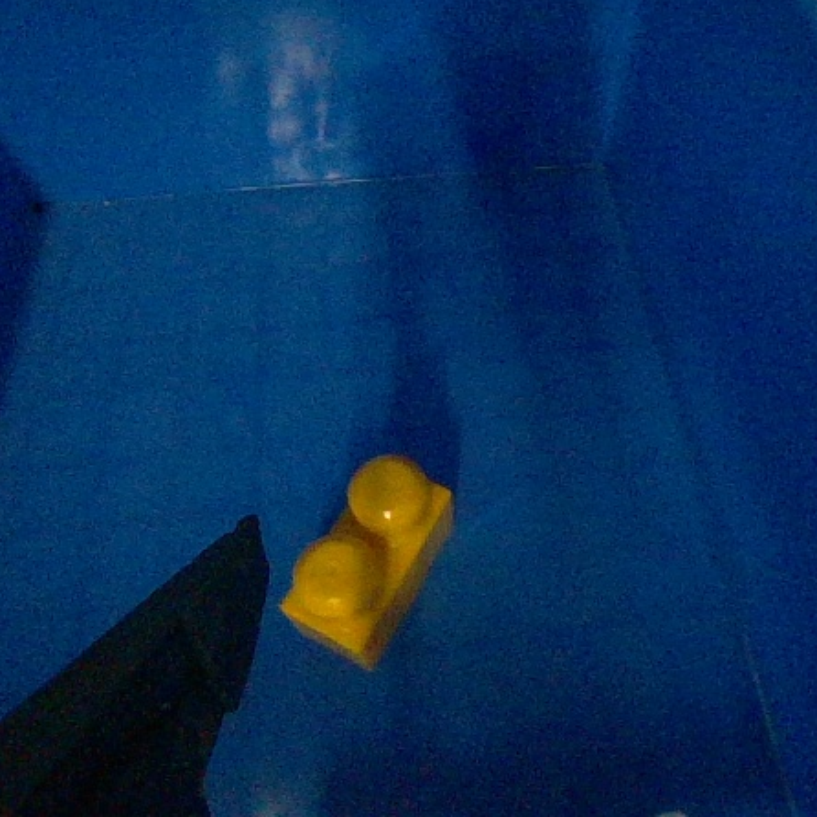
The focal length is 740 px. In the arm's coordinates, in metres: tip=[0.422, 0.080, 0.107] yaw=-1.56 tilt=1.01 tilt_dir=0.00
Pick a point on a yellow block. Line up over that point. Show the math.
Yellow block: at (361, 577)
Going straight down, the gripper lands at: (525, 691)
Gap right in the image ≈ -0.051 m
Gap up in the image ≈ 0.030 m
Image right, in the arm's axes = (cos(yaw), sin(yaw)) = (cos(-1.56), sin(-1.56)) = (0.011, -1.000)
Image up, in the arm's axes = (-sin(yaw), cos(yaw)) = (1.000, 0.011)
Move = gap right · image right + gap up · image up = -0.051 · (0.011, -1.000) + 0.030 · (1.000, 0.011) = (0.029, 0.051) m
Goal = tip + move = (0.422, 0.080) + (0.029, 0.051) = (0.451, 0.131) m
Length of the move = √(0.029² + 0.051²) = 0.059 m
Lined up before the move (within 0.02 m)? 0.059 ≥ 0.02, so no
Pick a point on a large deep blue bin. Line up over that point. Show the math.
Large deep blue bin: at (598, 226)
Going straight down, the gripper lands at: (525, 691)
Gap right in the image ≈ 0.046 m
Gap up in the image ≈ 0.225 m
Image right, in the arm's axes = (cos(yaw), sin(yaw)) = (cos(-1.56), sin(-1.56)) = (0.011, -1.000)
Image up, in the arm's axes = (-sin(yaw), cos(yaw)) = (1.000, 0.011)
Move = gap right · image right + gap up · image up = 0.046 · (0.011, -1.000) + 0.225 · (1.000, 0.011) = (0.226, -0.044) m
Goal = tip + move = (0.422, 0.080) + (0.226, -0.044) = (0.648, 0.036) m
Length of the move = √(0.226² + (-0.044)²) = 0.230 m
Lined up before the move (within 0.02 m)? 0.230 ≥ 0.02, so no
